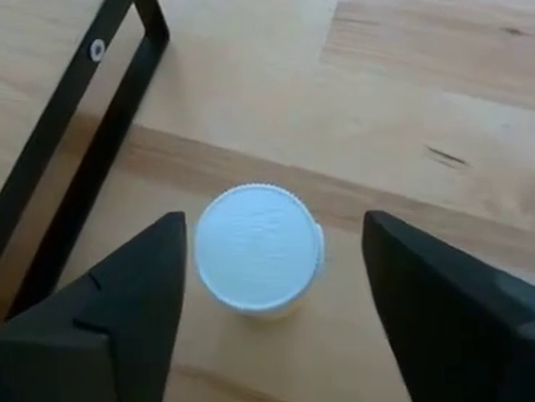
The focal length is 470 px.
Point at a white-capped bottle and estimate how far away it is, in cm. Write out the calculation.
Position in the image: (258, 251)
Edge pixels: (202, 212), (311, 283)
Apparent size = √((311 − 202)² + (283 − 212)²) = 130 px
Actual size ≈ 2.7 cm
Depth = focal length × actual size / apparent size = 470 × 2.7 / 130 = 9.8 cm
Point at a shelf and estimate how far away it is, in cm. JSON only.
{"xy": [65, 97], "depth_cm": 14.1}
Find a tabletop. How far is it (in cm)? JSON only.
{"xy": [534, 89], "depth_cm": 16.5}
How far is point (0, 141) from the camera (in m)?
0.136
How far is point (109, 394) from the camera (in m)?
0.057
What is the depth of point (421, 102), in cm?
16.9
